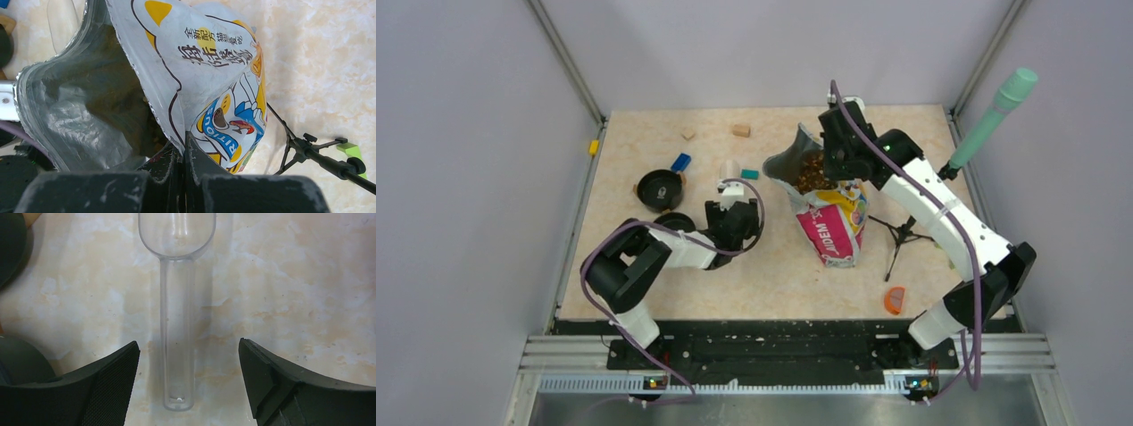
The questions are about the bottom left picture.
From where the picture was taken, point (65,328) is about 0.17 m away.
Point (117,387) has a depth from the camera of 0.10 m.
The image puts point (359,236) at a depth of 0.18 m.
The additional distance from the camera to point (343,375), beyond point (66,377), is 0.08 m.
